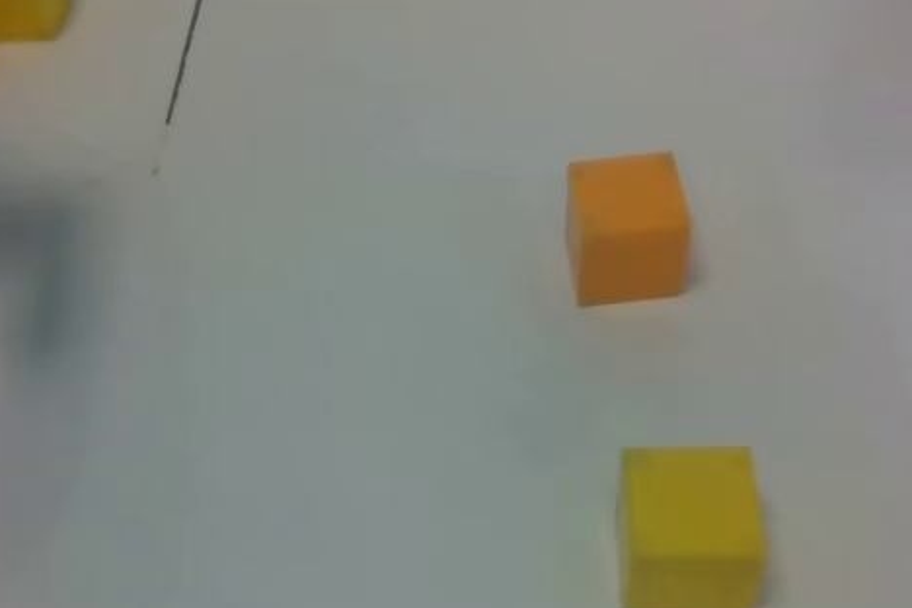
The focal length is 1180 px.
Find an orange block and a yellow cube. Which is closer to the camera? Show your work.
Orange block: at (628, 221), depth ≈ 42.1 cm
Yellow cube: at (688, 515), depth ≈ 34.4 cm
Compare the depths: 34.4 < 42.1
Closer to the camera: yellow cube
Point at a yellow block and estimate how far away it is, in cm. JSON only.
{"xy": [12, 8], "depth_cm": 55.3}
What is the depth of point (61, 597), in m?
0.38
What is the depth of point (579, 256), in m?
0.43
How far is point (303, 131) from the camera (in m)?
0.52
